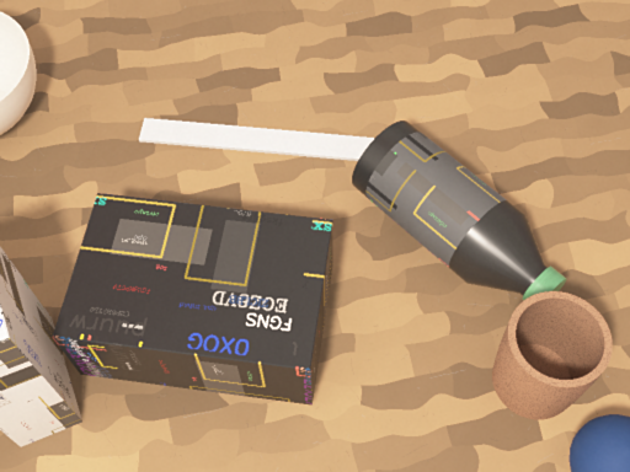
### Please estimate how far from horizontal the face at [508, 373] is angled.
about 89 degrees

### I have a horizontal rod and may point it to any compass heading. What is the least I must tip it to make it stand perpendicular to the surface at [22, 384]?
about 0 degrees

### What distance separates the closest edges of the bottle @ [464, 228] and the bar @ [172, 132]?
about 0.7 centimetres

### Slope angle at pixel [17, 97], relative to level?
about 86 degrees

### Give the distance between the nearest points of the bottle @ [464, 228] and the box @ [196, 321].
about 5.0 centimetres

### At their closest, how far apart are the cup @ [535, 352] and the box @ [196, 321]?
about 11.7 centimetres

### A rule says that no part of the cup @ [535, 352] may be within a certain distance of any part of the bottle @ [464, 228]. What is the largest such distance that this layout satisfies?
about 0.8 centimetres

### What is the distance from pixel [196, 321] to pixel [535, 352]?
about 23.5 centimetres

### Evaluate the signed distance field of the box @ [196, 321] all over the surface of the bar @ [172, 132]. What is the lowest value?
about 9.2 centimetres

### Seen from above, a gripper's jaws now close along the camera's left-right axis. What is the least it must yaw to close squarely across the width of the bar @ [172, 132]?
about 82 degrees

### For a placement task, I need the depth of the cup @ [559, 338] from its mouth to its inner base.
about 7.0 centimetres

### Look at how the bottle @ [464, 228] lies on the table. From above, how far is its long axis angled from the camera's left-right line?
about 46 degrees

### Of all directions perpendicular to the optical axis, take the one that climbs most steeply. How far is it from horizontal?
about 29 degrees

